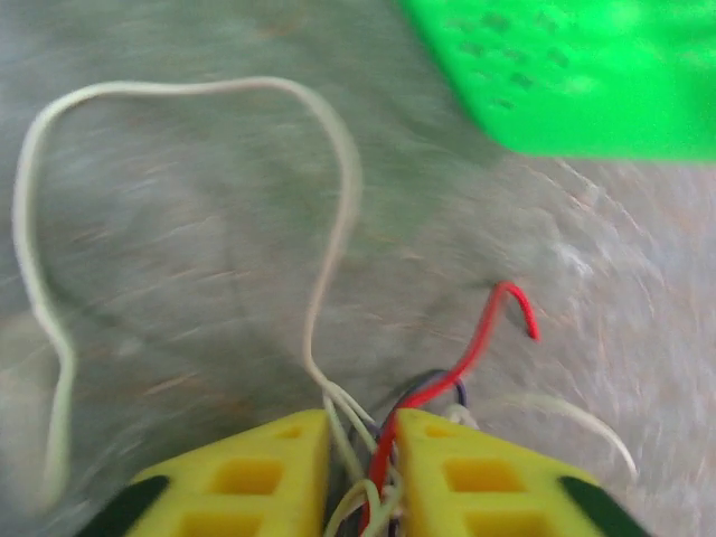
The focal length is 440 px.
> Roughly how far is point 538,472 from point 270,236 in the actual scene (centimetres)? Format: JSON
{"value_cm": 7.0}
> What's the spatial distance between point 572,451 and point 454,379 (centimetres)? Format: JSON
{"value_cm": 7.7}
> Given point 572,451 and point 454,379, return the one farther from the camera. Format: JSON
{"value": "point 572,451"}
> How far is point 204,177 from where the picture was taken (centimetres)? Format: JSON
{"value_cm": 9.2}
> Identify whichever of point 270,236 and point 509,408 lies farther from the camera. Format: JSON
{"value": "point 509,408"}
